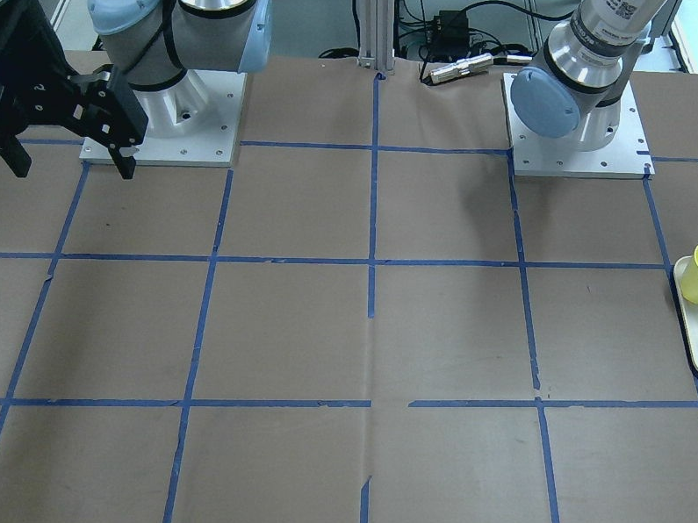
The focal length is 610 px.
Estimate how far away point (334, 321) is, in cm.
91.2
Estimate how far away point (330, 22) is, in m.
2.30
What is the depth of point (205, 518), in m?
0.77
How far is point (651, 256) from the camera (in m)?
1.00
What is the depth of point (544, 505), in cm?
79.7
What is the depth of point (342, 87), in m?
1.16
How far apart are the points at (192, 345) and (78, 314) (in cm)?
17.8
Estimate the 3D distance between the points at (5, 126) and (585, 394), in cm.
73.8
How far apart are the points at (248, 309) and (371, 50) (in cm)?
57.4
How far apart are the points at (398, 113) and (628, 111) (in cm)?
43.1
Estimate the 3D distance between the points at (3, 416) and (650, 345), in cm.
91.4
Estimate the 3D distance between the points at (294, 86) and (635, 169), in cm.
64.7
